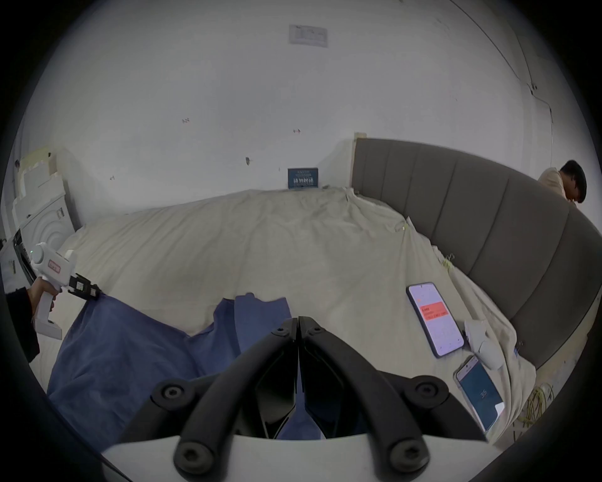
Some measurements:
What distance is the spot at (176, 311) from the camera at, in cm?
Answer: I'd say 27.5cm.
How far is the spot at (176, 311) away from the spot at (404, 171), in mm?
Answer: That's roughly 745mm.
